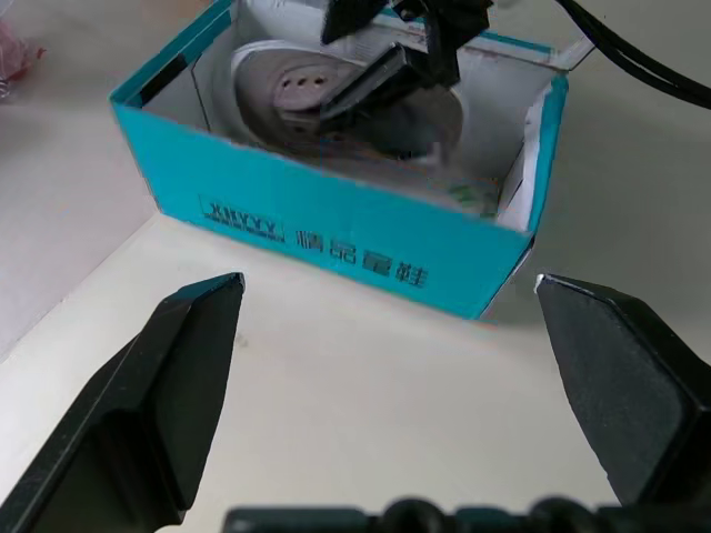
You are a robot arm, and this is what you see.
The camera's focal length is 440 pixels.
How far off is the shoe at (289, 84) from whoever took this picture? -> From the lens, the shoe at (289, 84) is about 26.4cm away.
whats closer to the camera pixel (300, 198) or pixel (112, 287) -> Checking pixel (300, 198) against pixel (112, 287), the one with less depth is pixel (300, 198).
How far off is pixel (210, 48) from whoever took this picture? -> From the viewpoint of this photo, pixel (210, 48) is 27.2cm away.
